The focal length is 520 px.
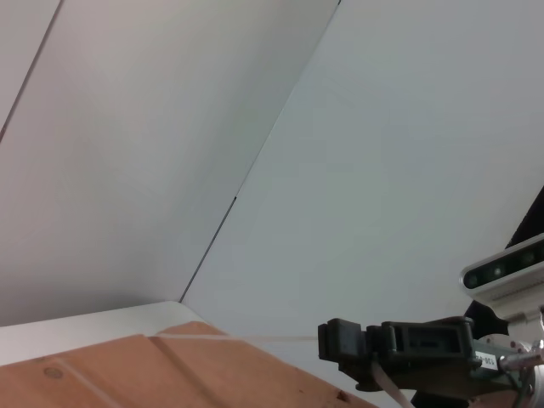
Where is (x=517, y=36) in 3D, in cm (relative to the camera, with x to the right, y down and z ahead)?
(33.2, -22.5, 69.1)

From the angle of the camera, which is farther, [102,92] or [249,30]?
[249,30]

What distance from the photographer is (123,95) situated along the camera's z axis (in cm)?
64.1

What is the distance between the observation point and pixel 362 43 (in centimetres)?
78.7

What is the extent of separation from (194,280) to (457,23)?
0.57m

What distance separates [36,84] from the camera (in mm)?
563

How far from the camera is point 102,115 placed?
633mm

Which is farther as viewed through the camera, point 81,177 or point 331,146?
point 331,146

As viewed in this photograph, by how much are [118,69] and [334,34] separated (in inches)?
13.95

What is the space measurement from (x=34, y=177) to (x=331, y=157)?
0.42m

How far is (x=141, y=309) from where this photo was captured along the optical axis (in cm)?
79.7

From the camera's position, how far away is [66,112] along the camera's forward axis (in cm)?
60.1

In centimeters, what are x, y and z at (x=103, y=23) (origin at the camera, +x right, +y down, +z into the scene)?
(-18.2, -20.4, 58.2)

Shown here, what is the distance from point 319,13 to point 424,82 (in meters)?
0.20

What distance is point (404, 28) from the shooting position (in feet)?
2.49

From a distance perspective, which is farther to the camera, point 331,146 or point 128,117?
point 331,146

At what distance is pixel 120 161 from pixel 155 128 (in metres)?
0.06

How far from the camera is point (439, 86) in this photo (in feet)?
2.40

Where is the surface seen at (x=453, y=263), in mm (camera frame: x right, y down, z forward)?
(254, 77, 708)

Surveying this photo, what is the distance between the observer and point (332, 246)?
0.79 m

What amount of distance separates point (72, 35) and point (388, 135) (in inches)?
17.38
